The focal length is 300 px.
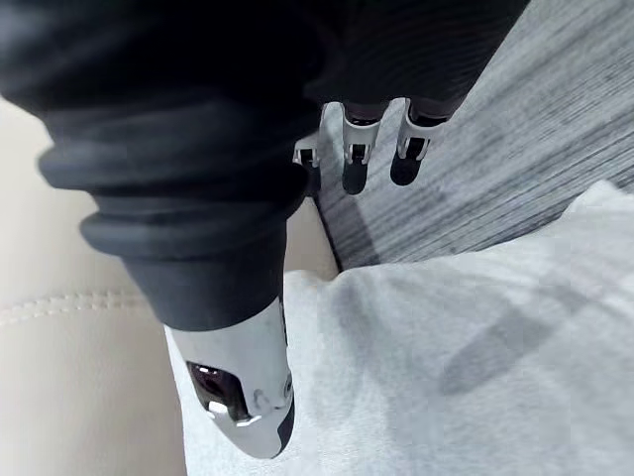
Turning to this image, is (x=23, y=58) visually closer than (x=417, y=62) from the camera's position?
Yes

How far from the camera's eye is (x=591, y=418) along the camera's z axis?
128 millimetres

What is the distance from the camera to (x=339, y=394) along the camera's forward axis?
157 mm

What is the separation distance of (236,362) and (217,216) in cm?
3.8

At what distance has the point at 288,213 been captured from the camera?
6.3 centimetres

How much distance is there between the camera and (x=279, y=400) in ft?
0.28

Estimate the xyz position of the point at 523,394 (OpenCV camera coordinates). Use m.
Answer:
(0.100, 0.068, 0.139)

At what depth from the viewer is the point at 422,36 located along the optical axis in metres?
0.07

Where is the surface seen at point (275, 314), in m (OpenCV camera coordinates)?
(-0.009, 0.017, 0.076)

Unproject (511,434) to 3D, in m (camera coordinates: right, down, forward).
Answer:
(0.086, 0.079, 0.127)

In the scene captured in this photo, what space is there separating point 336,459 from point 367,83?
154 mm

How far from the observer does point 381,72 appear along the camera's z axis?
0.07 m

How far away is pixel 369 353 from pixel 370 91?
133 millimetres

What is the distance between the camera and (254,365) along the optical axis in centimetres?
7.6

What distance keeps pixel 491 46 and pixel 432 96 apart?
18mm

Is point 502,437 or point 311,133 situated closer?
point 311,133

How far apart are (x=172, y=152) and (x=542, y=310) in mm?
206

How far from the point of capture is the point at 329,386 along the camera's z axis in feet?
0.53

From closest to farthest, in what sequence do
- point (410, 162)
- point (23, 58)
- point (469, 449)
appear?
point (23, 58), point (469, 449), point (410, 162)

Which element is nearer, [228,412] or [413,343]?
[228,412]

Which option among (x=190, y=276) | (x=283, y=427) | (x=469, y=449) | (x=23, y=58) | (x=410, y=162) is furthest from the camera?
(x=410, y=162)

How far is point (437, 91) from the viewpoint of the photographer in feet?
0.29

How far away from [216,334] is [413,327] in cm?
15.2
